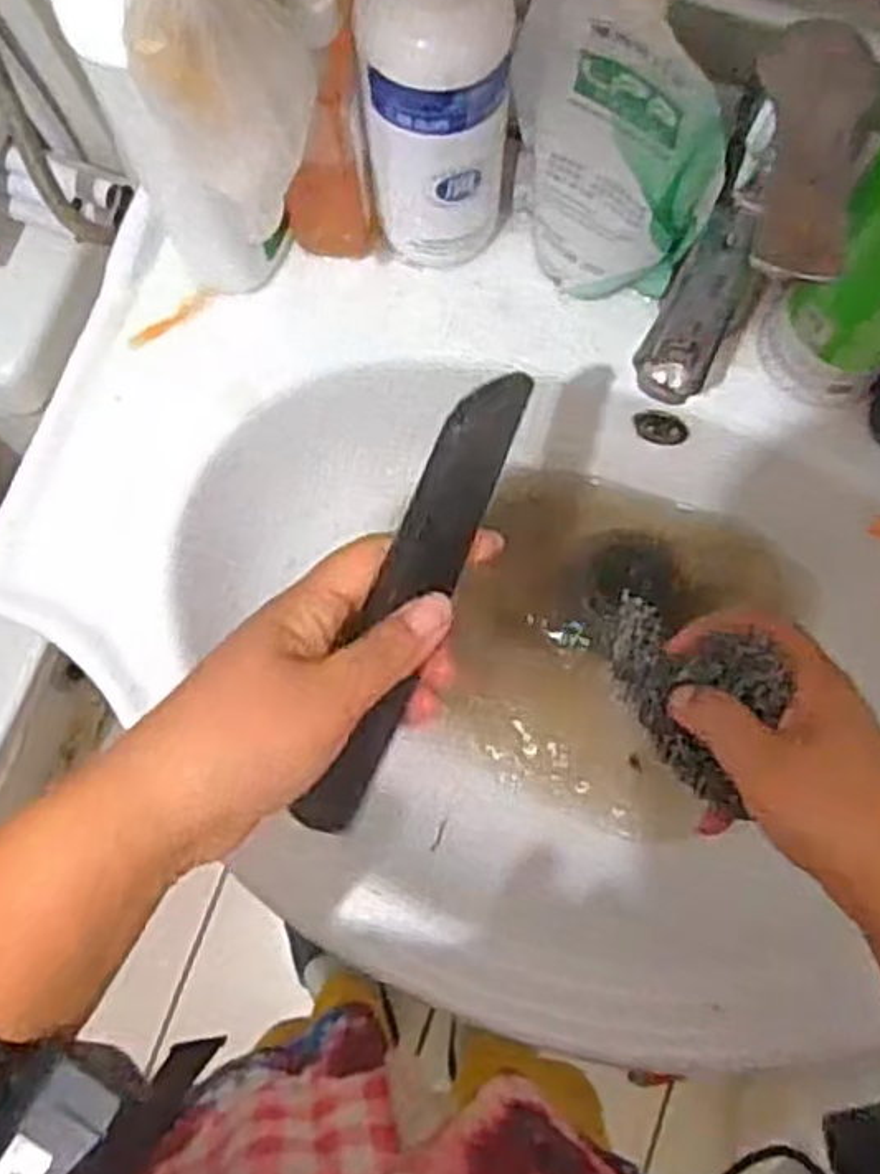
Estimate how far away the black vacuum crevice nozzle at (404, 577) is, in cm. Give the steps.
Edge pixels: (497, 377), (314, 830)
Physical size ≈ 17.5 cm
Apparent size = √((497 − 314)² + (830 − 377)²) = 489 px
Focal length ≈ 1040 px
Depth = focal length × physical size ÷ apparent size = 1040 × 17.5 ÷ 489 = 37.2 cm
